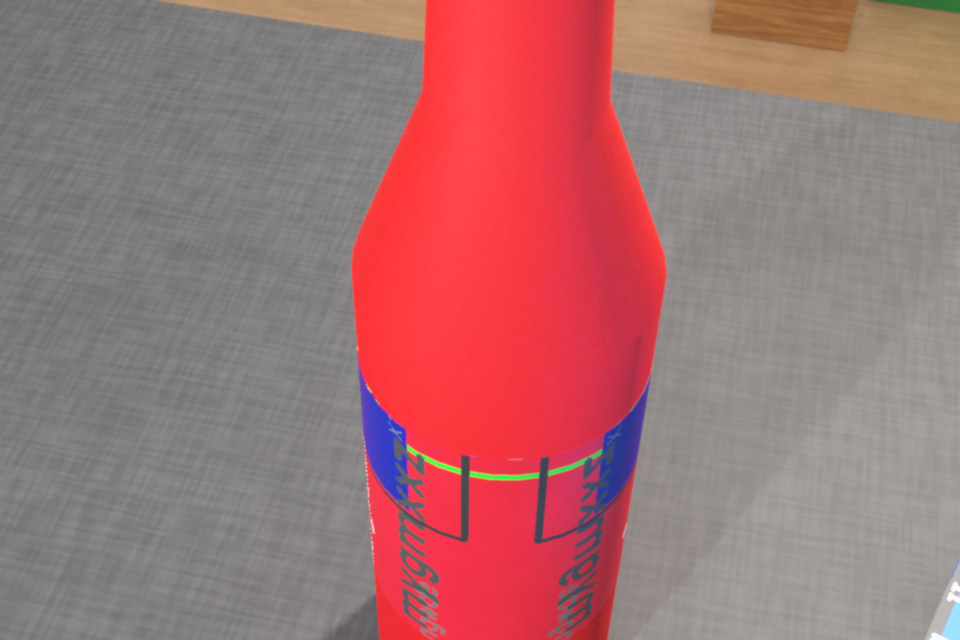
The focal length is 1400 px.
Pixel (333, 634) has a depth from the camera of 36.8 cm.
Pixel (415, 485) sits 28.1 cm from the camera.
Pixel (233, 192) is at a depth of 48.1 cm.
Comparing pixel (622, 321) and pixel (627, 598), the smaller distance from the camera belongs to pixel (622, 321).
